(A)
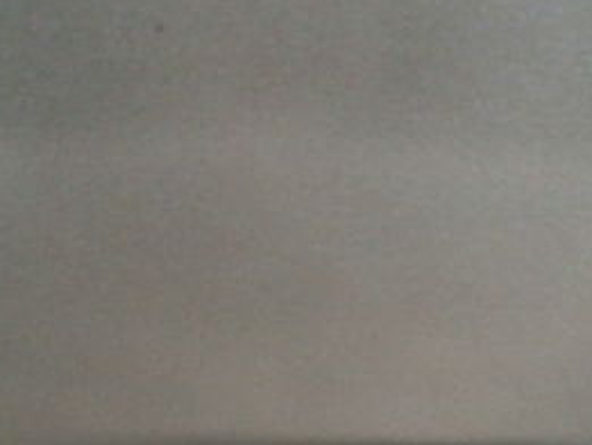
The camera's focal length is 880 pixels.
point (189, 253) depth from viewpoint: 137 mm.
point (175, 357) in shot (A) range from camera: 145 mm.
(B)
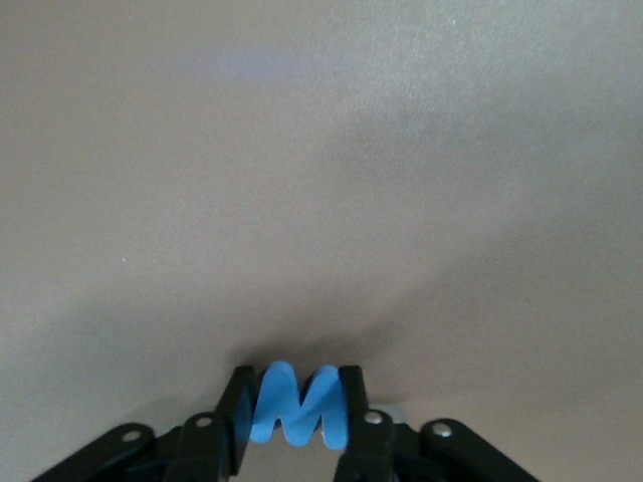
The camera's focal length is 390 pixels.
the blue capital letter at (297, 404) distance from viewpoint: 149 mm.
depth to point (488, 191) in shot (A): 133 mm.
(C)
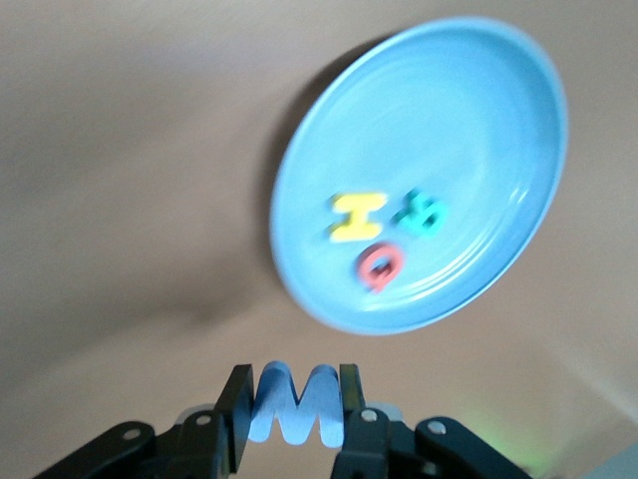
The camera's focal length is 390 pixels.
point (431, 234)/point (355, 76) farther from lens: Point (431, 234).
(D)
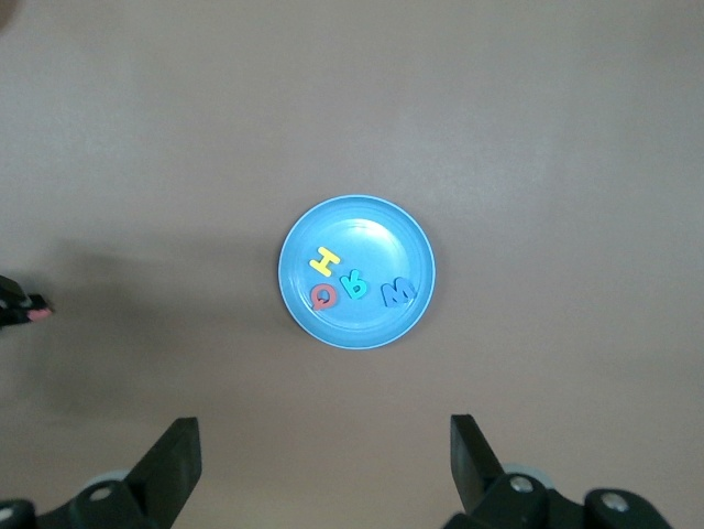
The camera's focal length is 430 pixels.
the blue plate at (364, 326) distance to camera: 562 mm.
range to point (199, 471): 147 mm.
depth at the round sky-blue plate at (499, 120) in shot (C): 242 mm.
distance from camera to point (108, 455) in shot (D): 606 mm.
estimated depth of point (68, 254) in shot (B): 158 mm.
